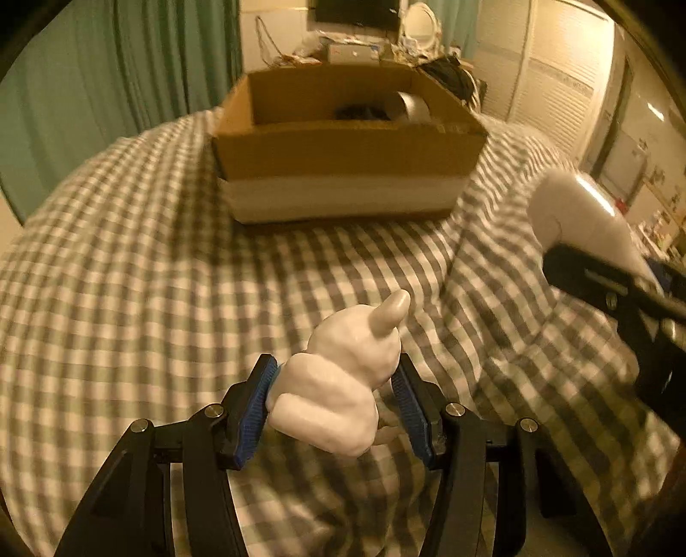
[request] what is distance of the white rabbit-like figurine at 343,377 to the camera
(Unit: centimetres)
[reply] About 9 centimetres.
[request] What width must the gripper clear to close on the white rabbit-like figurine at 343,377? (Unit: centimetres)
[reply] About 4 centimetres.
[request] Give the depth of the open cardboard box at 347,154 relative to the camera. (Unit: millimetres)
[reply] About 168 millimetres.
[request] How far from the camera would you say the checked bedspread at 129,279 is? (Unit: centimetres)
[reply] About 15 centimetres.
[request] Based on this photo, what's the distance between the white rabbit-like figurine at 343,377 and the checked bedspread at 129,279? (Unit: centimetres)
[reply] About 17 centimetres.
